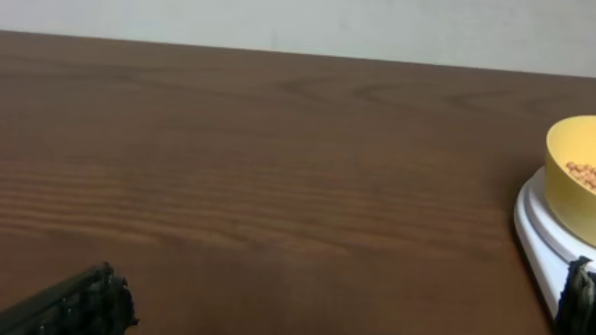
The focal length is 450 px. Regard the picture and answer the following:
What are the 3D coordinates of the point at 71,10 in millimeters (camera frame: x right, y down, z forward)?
(-283, -199, 587)

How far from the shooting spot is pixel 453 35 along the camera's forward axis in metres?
0.57

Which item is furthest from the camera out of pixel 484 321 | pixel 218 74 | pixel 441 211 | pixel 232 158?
pixel 218 74

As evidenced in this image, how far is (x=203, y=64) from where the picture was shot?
0.55 meters

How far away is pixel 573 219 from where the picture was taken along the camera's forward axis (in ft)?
0.90

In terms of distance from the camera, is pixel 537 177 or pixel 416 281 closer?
pixel 416 281

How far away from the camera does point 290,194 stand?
1.183 ft

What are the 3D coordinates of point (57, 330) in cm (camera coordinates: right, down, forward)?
(-4.0, 2.7, 8.2)

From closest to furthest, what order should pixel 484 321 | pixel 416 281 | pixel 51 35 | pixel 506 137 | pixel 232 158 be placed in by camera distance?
pixel 484 321, pixel 416 281, pixel 232 158, pixel 506 137, pixel 51 35

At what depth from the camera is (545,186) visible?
296mm

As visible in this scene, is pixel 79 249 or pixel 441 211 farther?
pixel 441 211

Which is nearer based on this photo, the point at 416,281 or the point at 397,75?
the point at 416,281

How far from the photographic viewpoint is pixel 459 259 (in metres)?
0.31

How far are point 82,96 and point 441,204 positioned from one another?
370 millimetres

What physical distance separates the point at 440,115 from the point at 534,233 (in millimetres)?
196

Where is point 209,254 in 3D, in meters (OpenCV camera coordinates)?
(-0.057, 0.057, 0.312)

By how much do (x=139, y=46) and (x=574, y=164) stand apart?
0.51m

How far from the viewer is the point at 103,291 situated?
0.10m

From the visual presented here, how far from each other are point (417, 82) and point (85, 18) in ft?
1.41

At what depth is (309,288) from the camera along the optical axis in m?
0.29

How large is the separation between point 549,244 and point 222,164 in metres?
0.26

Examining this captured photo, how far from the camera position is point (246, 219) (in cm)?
33.9

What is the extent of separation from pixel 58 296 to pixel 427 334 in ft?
0.75
